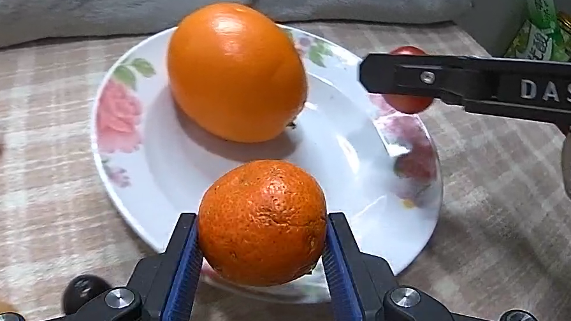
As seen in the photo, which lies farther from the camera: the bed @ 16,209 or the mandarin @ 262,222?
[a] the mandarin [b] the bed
[b] the bed
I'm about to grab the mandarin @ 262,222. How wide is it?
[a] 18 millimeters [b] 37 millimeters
[b] 37 millimeters
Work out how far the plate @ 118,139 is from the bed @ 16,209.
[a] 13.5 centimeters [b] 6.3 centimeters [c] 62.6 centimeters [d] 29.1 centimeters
[b] 6.3 centimeters
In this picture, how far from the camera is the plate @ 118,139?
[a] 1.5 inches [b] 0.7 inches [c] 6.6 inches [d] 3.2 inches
[c] 6.6 inches
